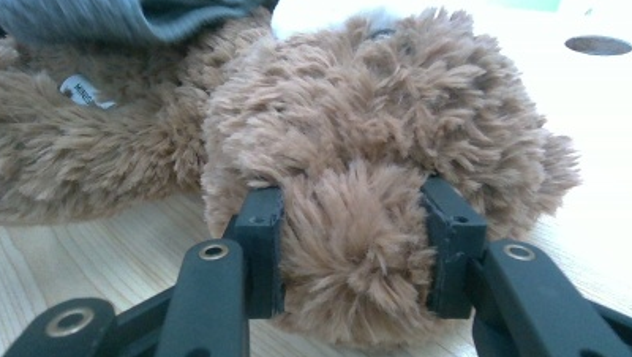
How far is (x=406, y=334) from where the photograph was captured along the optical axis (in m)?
0.080

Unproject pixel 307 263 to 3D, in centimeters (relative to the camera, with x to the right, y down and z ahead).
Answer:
(-0.2, 2.0, 8.1)

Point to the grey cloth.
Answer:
(138,10)

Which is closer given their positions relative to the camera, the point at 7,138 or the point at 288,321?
the point at 288,321

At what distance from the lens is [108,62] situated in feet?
0.541

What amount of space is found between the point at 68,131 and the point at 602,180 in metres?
0.264

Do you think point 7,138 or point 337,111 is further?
point 7,138

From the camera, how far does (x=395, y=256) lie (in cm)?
7.8

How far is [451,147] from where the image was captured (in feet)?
0.290

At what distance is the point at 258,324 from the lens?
13.8 centimetres

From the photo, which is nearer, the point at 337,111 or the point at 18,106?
the point at 337,111

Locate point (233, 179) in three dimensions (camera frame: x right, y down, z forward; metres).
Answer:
(-0.022, 0.000, 0.092)

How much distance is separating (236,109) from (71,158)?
0.305 ft

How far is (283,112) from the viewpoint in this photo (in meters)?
0.090

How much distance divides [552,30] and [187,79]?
1.226 feet

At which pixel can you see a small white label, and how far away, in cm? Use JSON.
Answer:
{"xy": [84, 89], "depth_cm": 16.1}

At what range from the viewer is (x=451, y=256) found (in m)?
0.072

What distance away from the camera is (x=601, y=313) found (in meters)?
0.062

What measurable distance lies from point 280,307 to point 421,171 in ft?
0.157
